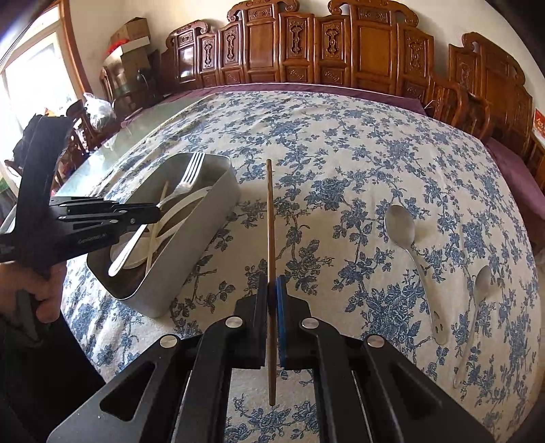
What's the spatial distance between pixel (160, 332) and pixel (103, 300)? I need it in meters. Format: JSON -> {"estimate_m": 0.113}
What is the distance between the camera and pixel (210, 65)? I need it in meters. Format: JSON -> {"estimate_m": 1.187}
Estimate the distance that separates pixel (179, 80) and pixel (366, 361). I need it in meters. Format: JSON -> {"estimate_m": 2.057}
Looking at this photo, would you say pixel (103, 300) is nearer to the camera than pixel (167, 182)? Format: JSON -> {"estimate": true}
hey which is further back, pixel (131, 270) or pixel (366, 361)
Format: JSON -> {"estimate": "pixel (131, 270)"}
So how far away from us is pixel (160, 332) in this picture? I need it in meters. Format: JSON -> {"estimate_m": 0.176}
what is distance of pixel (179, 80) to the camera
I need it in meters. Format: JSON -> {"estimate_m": 1.359}
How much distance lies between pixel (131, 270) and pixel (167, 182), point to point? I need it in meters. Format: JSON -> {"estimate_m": 0.140}
